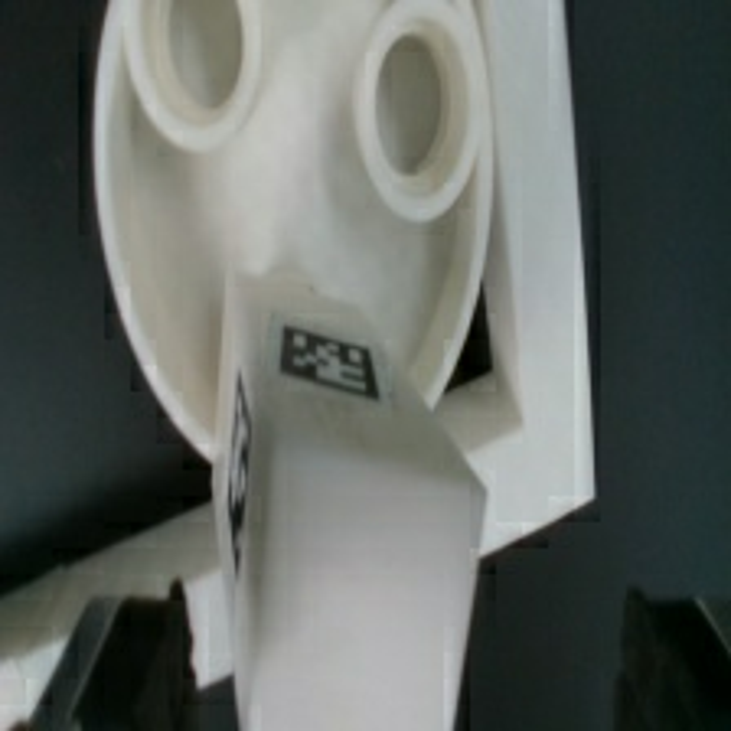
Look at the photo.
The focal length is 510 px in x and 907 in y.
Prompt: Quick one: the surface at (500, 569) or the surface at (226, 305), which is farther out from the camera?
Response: surface at (500, 569)

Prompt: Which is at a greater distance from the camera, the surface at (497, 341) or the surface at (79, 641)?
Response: surface at (497, 341)

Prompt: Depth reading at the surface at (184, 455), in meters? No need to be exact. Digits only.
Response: 0.17

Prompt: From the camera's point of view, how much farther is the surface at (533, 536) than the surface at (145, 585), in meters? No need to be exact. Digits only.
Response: 0.04

